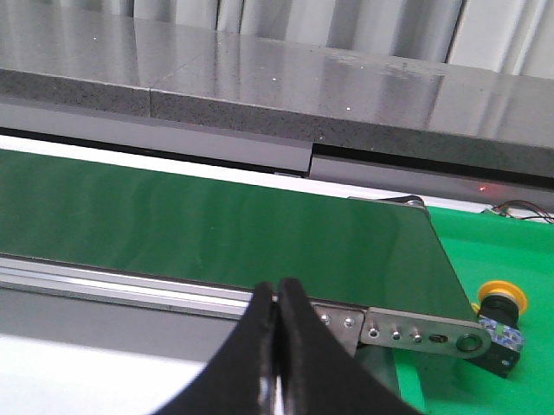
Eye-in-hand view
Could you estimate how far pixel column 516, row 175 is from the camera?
Around 0.587 m.
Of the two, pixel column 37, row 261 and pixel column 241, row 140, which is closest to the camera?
Closer: pixel column 37, row 261
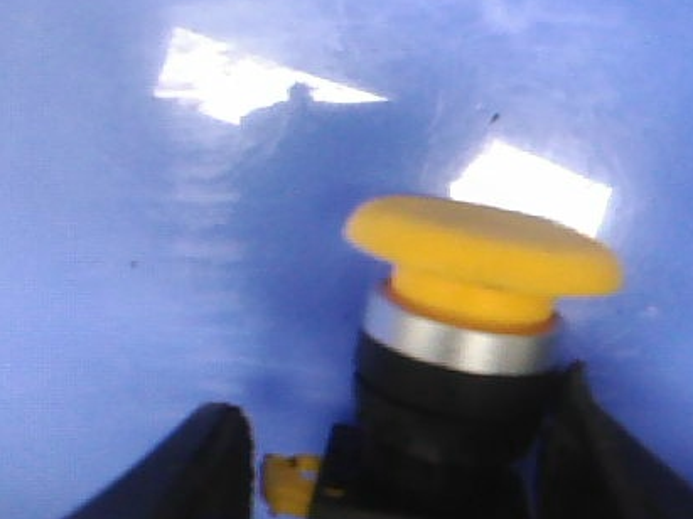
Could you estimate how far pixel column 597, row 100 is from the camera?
Around 0.129 m.
